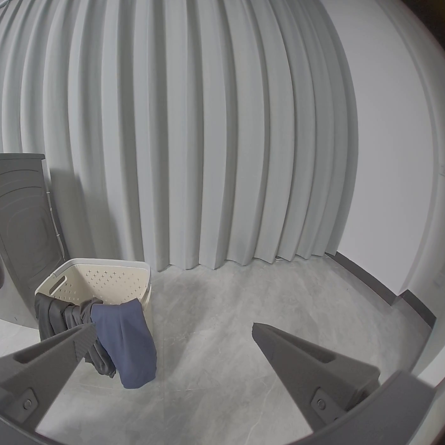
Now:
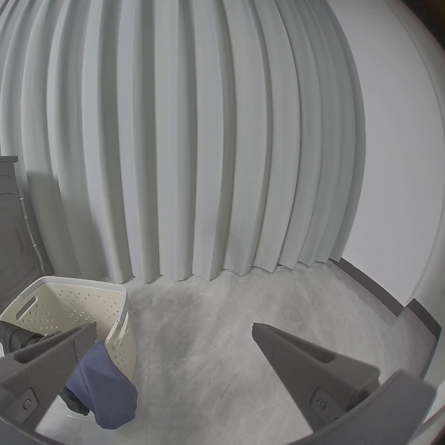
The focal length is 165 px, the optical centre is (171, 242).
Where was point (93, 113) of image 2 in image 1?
[114, 119]
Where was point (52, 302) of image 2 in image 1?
[79, 282]
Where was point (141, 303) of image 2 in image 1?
[153, 288]
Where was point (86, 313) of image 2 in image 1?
[110, 291]
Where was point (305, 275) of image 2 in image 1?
[302, 266]
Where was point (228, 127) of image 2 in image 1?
[231, 134]
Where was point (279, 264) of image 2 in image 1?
[277, 256]
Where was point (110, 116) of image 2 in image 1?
[129, 122]
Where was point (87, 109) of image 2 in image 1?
[107, 115]
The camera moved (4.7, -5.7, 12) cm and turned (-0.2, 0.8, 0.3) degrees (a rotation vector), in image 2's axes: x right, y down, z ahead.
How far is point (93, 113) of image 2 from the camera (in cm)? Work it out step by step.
Same point in image 1: (114, 119)
Lens distortion: too large to triangulate
Estimated depth ≈ 60.9 cm
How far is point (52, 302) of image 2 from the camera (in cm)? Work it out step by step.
Same point in image 1: (79, 282)
Lens distortion: too large to triangulate
Estimated depth ≈ 53.2 cm
